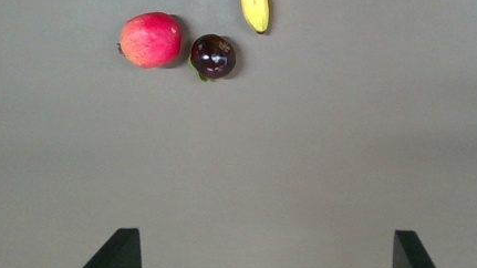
Operator: If the end effector travels 700mm straight along where it's pointed, does it stop short of the dark plum-like fruit seen at (213, 57)?
a: No b: Yes
Robot: a
Operator: Does the dark plum-like fruit seen at (213, 57) lie on the left-hand or right-hand side of the gripper?
a: right b: left
Robot: b
